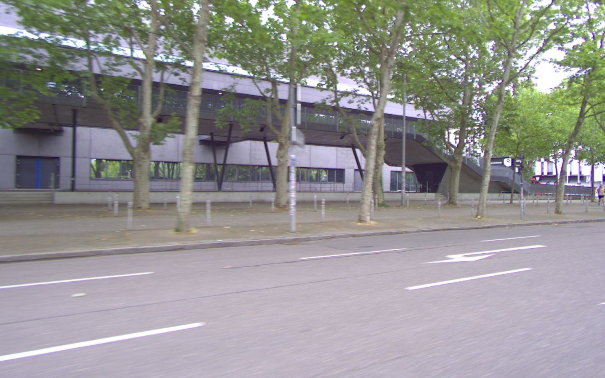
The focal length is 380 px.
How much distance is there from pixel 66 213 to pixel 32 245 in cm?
722

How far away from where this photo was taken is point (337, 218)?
15.7 metres

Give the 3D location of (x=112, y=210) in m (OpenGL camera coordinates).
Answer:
(-8.36, -0.91, -16.50)

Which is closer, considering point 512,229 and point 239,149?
point 512,229

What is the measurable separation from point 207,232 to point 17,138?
1080 inches

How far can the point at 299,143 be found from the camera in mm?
13338

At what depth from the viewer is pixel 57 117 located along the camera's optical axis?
26047 mm

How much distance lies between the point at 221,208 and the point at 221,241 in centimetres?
903

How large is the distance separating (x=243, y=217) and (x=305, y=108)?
15.9 meters

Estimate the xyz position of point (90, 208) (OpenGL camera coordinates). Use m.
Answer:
(-9.88, -0.86, -17.42)

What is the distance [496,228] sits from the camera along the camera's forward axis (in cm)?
1426

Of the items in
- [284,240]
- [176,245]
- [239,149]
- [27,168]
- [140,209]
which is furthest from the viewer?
[239,149]

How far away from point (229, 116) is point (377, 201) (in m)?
11.4

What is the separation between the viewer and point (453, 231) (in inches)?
520

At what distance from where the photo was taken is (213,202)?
75.4 ft

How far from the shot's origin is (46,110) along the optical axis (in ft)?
77.0

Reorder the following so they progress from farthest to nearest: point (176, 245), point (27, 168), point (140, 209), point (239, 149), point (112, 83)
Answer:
point (239, 149)
point (27, 168)
point (112, 83)
point (140, 209)
point (176, 245)

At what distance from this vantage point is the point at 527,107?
3500 cm

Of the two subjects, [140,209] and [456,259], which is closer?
[456,259]

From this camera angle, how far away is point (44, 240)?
9.37 meters

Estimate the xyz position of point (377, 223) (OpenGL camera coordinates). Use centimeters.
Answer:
(285, -126, -1477)

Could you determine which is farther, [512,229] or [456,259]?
[512,229]

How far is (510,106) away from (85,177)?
34.4 meters
